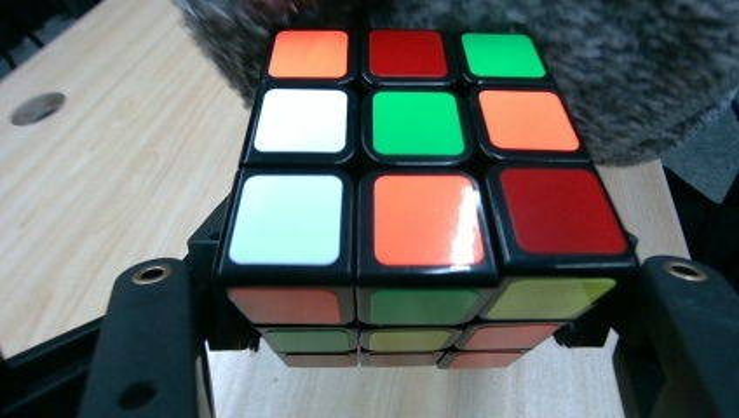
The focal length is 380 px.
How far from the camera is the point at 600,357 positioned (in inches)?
6.72

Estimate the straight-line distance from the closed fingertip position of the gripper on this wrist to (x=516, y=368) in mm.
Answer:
110

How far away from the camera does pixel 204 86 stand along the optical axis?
346 millimetres

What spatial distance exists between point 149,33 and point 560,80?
0.47 m

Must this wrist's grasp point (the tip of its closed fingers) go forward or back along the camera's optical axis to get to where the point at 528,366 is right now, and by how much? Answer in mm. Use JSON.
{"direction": "forward", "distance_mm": 61}

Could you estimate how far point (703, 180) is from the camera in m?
1.07

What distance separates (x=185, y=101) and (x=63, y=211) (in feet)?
0.43

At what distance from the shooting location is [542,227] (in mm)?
62

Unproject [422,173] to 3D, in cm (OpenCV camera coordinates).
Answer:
(0.9, -0.6, 6.8)

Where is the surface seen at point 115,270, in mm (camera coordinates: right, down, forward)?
(-157, 38, 233)

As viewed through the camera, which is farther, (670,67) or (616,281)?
(670,67)

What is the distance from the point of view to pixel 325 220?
63mm

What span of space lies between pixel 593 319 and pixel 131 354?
88 mm

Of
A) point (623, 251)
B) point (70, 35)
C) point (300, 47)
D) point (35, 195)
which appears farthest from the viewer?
point (70, 35)

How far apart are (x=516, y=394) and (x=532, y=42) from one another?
5.75 inches

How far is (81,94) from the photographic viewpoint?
1.193 ft

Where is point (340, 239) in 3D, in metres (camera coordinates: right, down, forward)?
(-0.005, 0.005, 0.061)

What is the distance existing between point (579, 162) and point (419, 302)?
3.9 cm

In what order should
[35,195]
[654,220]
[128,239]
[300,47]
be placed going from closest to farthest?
[300,47] < [654,220] < [128,239] < [35,195]

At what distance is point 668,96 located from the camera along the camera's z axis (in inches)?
3.58

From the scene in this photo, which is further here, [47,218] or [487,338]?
[47,218]

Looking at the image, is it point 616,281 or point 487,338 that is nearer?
point 616,281

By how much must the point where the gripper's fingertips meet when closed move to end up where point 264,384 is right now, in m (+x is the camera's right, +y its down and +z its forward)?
(-0.061, 0.083, 0.070)

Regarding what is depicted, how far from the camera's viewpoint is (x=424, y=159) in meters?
0.07

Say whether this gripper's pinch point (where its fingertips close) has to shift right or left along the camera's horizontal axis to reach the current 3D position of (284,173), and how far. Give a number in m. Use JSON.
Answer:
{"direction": "left", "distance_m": 0.025}

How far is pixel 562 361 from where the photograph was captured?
0.17m

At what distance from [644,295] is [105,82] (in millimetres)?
457
